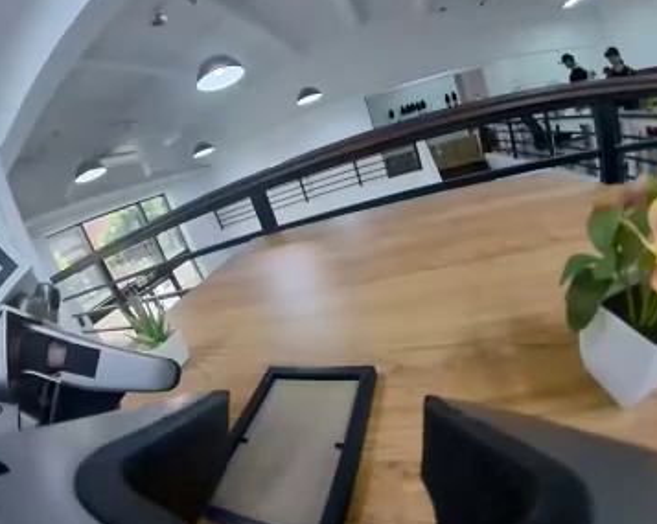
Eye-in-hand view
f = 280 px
**Question:** Tell me whether the spot at x=422, y=249 is closer to the camera than the spot at x=372, y=381.
**Answer:** no

**Question:** How far apart, point to point, are the spot at x=422, y=249 and the spot at x=514, y=287?
**Answer:** 185 millimetres

**Question:** I want to know how far the spot at x=363, y=6 is from the camera.
**Answer:** 3781 millimetres

**Question:** the depth at the spot at x=534, y=173?
**Answer:** 652 millimetres

**Question:** Guess how far the spot at x=514, y=287 is from the lens.
**Answer:** 282 millimetres

**Question:** Distance of the spot at x=208, y=30 from the lens?
**Answer:** 2954 millimetres

